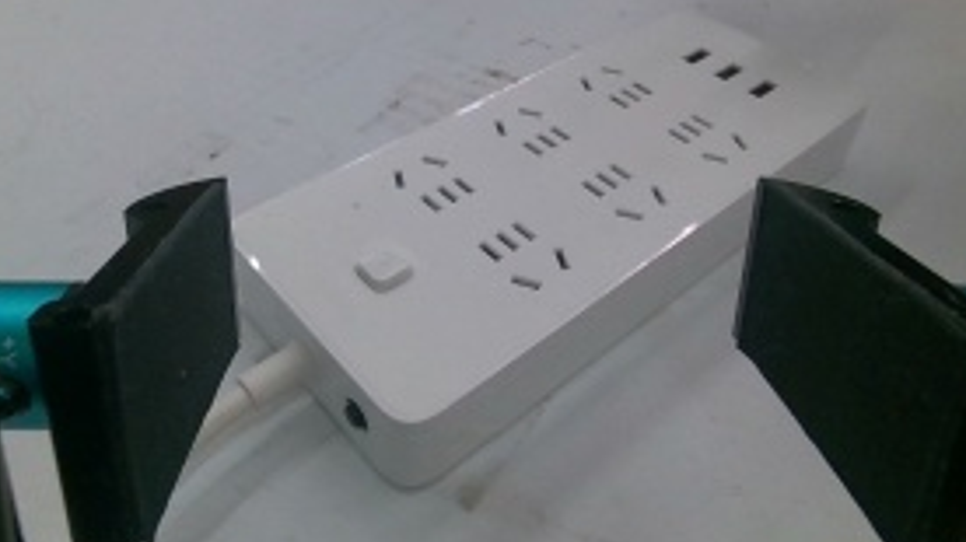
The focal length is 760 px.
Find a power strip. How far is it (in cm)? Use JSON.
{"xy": [463, 264], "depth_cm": 20.5}
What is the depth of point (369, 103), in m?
0.313
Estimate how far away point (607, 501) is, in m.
0.186
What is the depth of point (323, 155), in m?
0.287
